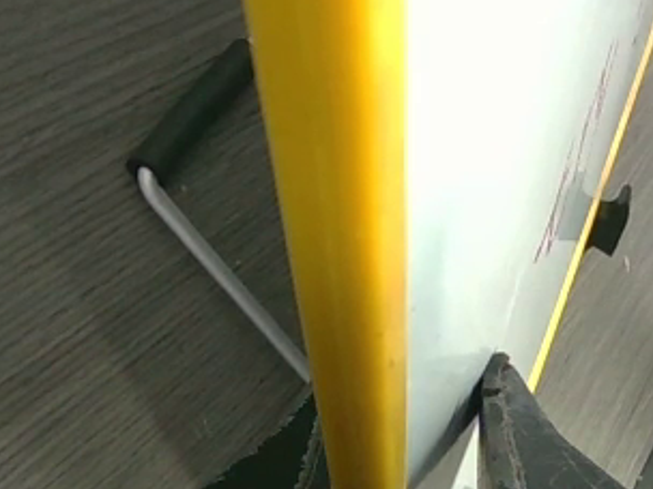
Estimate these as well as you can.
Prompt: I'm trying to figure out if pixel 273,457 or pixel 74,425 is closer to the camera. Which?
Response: Pixel 273,457

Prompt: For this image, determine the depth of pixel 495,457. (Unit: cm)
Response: 9.6cm

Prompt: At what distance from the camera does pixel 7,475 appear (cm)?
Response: 18.4cm

